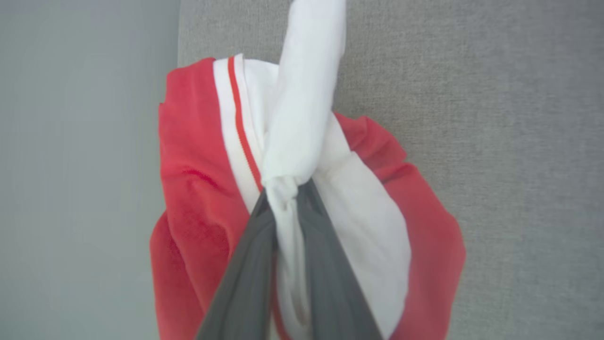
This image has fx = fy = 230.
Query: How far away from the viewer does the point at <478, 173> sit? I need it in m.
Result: 0.147 meters
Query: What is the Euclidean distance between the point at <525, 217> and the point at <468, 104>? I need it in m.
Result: 0.081 meters
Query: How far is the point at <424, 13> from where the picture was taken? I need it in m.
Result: 0.154 meters
